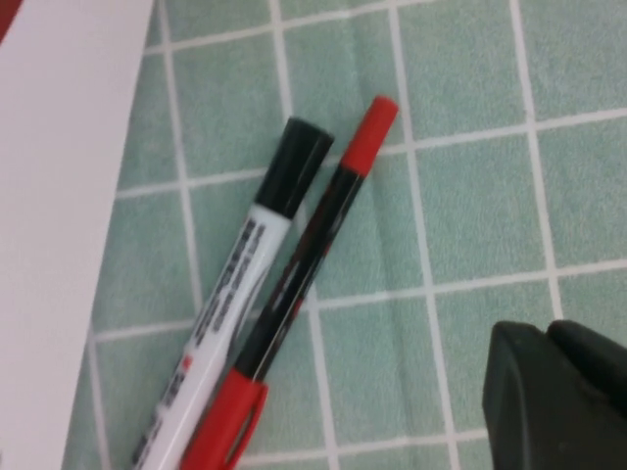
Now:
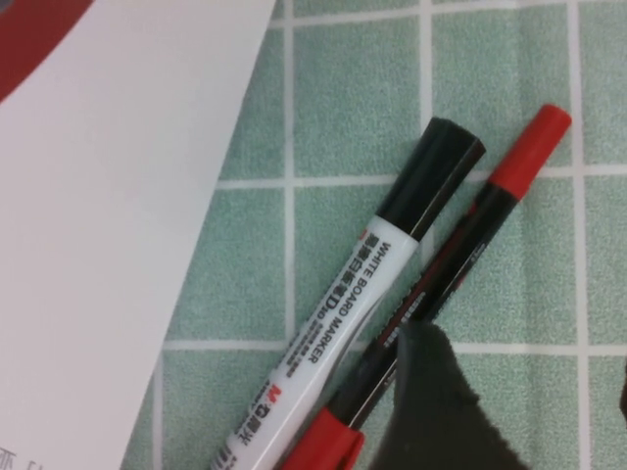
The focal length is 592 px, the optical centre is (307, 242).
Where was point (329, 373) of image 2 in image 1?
[231, 337]
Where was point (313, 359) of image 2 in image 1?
[215, 329]
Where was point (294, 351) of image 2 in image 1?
[200, 324]
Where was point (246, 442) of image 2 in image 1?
[168, 406]
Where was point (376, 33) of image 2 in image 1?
[238, 50]
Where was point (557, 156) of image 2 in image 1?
[392, 136]
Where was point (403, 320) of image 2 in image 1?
[285, 286]
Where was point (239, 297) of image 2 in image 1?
[153, 285]
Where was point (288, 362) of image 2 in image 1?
[196, 335]
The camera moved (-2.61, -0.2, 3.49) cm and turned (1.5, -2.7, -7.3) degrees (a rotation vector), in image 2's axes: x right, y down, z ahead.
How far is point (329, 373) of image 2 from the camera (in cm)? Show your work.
Same point in image 1: (231, 337)
Lens distortion: small
Corrected for the turn = (231, 337) rotated by (-1.5, 2.7, 7.3) degrees = (246, 344)
Shift in x = 246 - 329 = -83 px
Pixels from centre = 246 - 307 = -61 px
Depth = (focal length · move right - pixels from centre · move ahead) / shift = (592 · (-2.61) - (-61) · 3.49) / (-83) = (-1545.12 - (-212.89)) / (-83) = -1332.23 / (-83) = 16.1 cm
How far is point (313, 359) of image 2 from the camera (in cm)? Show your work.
Same point in image 1: (215, 329)
Lens distortion: small
Corrected for the turn = (215, 329) rotated by (-1.5, 2.7, 7.3) degrees = (232, 334)
Shift in x = 232 - 313 = -81 px
Pixels from centre = 232 - 307 = -75 px
Depth = (focal length · move right - pixels from centre · move ahead) / shift = (592 · (-2.61) - (-75) · 3.49) / (-81) = (-1545.12 - (-261.75)) / (-81) = -1283.37 / (-81) = 15.8 cm
